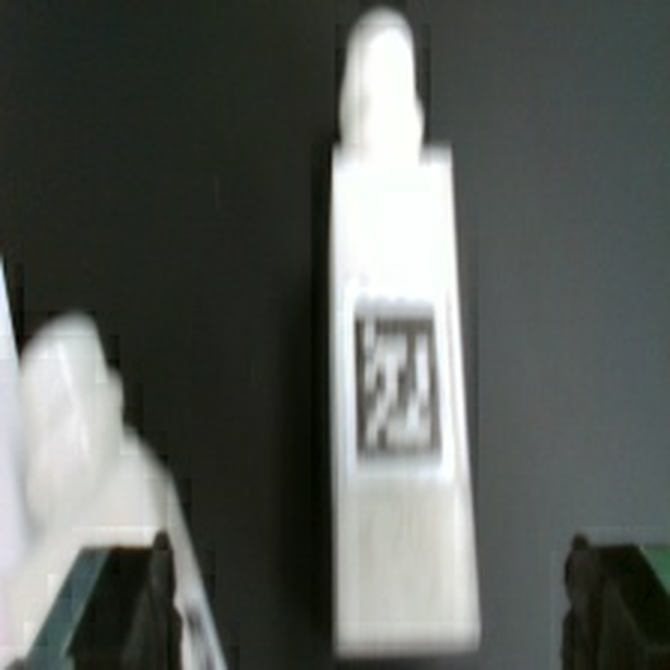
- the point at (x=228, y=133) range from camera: 15 cm
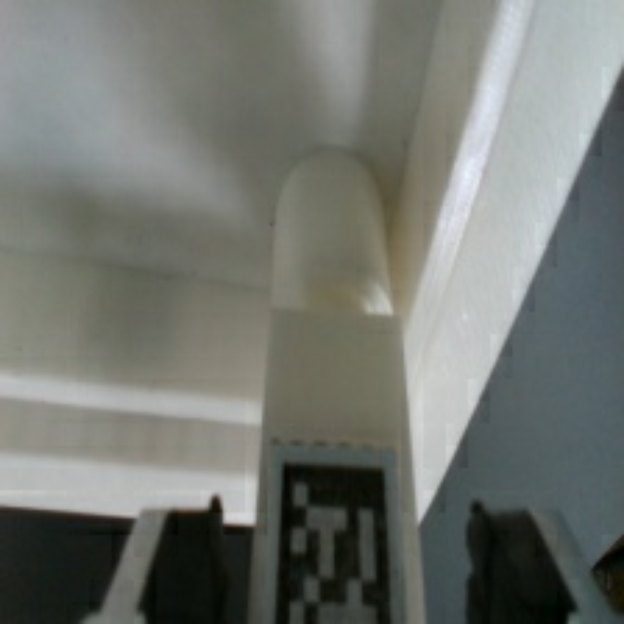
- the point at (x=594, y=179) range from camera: 13 cm
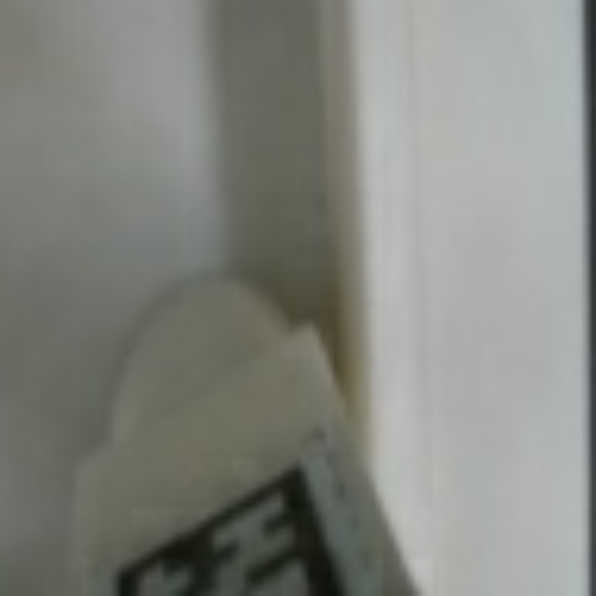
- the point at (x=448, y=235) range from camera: 12 cm
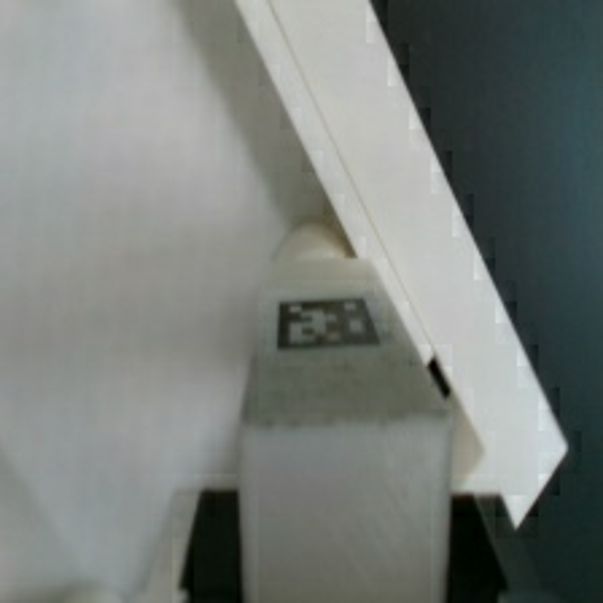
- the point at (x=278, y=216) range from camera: 14 cm
